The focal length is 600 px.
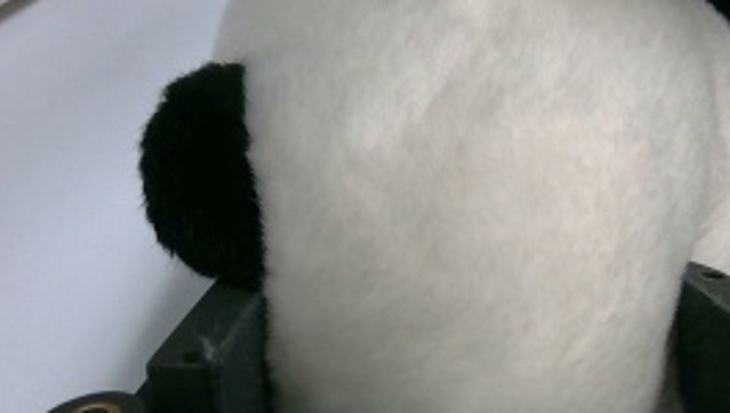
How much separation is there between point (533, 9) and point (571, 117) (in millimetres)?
28

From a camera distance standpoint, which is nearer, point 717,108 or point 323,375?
point 323,375

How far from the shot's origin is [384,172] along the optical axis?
77 mm

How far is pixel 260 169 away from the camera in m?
0.084

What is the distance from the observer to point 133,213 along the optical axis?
0.737 ft

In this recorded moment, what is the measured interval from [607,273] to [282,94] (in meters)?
0.050

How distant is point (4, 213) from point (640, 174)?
0.214m

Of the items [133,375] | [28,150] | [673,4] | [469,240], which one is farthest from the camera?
[28,150]

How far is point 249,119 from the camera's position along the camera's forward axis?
0.085m

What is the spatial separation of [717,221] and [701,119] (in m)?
0.020

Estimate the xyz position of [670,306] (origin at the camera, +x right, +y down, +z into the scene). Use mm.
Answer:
(44, 15, 82)

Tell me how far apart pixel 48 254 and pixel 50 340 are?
3.3cm

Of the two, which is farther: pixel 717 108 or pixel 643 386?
pixel 717 108

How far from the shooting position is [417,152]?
0.253ft

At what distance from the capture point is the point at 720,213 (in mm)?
94

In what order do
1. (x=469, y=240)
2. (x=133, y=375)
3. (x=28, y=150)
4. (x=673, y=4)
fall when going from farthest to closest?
(x=28, y=150) → (x=133, y=375) → (x=673, y=4) → (x=469, y=240)

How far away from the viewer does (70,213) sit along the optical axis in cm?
22.3

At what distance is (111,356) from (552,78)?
0.165 metres

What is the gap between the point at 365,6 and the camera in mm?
100

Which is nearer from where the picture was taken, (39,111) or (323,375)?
(323,375)

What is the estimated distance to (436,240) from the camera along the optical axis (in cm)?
7.6

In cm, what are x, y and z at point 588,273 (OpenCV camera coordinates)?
(3.0, 0.9, 7.6)

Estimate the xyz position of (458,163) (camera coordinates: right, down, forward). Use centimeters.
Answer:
(1.2, -0.5, 7.7)
